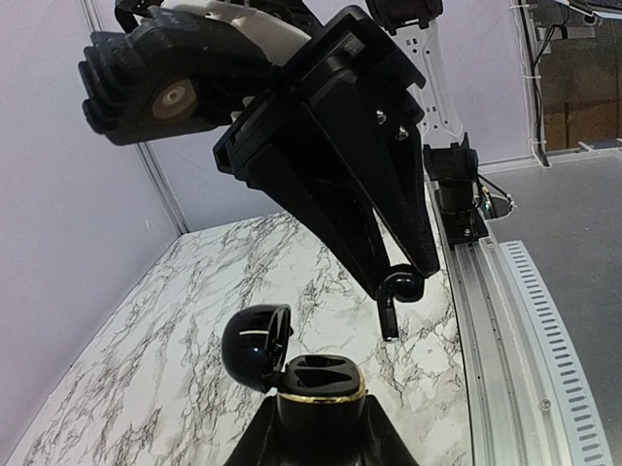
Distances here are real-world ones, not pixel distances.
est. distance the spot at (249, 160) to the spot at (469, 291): 36.0 cm
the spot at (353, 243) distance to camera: 12.9 cm
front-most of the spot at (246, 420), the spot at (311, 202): the spot at (311, 202)
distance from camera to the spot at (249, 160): 13.5 cm
